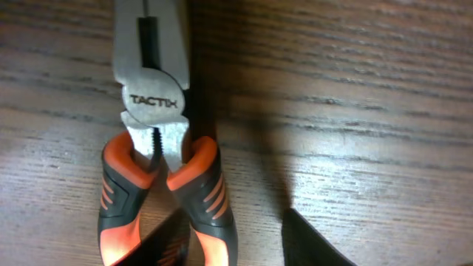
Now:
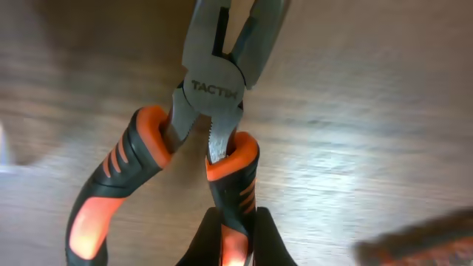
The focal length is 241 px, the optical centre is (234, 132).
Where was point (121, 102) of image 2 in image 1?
[64, 95]
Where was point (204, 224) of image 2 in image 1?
on the gripper
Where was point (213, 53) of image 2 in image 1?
moved
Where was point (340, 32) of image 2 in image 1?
out of view
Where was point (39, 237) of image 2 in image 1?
out of view
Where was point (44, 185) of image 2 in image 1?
out of view
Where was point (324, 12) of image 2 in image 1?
out of view
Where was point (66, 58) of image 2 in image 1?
out of view
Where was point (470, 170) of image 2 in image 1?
out of view
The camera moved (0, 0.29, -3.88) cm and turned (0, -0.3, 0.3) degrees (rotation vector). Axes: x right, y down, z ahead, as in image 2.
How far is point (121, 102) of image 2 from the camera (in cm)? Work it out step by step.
In image 1: (64, 95)
Lens distortion: small
Corrected for the turn = (64, 95) rotated by (0, 0.3, -0.3) degrees = (66, 96)
Parallax in x = 66 - 121 = -55 px
Pixels from centre = 66 - 234 = -168 px
Depth = (focal length × move right - pixels from centre × move ahead) / parallax = (241 × 0 - (-168) × (-3.88)) / (-55) = (0 - 651.84) / (-55) = -651.84 / (-55) = 11.9 cm
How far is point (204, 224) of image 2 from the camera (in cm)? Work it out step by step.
In image 1: it moves with the camera, so can't triangulate
Depth ≈ 7.7 cm
